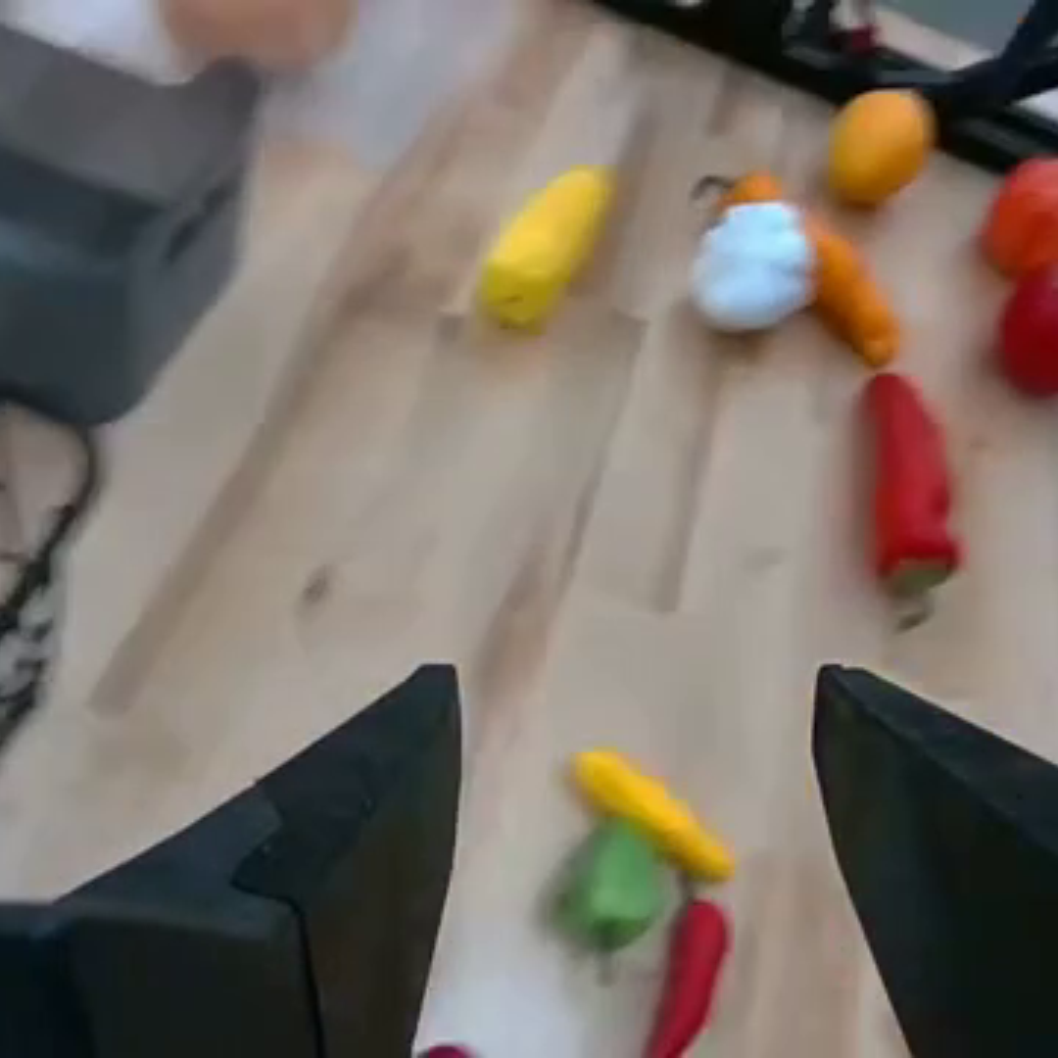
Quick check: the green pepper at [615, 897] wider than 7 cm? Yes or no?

No

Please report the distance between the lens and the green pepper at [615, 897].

27.6 cm

